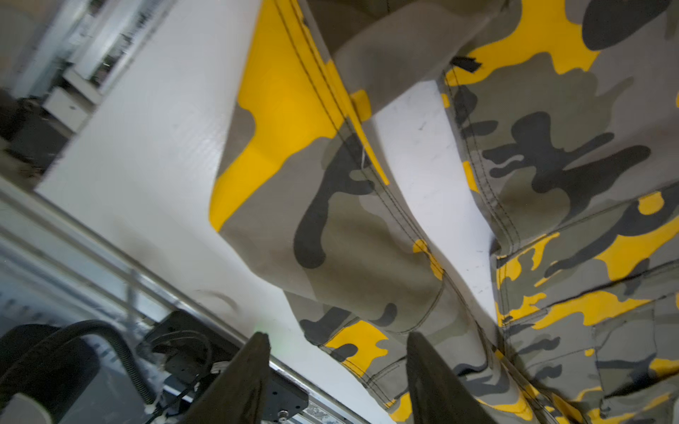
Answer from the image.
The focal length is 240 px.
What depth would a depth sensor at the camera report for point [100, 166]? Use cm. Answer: Somewhere near 18.1 cm.
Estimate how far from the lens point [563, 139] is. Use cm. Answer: Approximately 18.3 cm.
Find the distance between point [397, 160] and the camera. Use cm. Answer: About 19.3 cm.
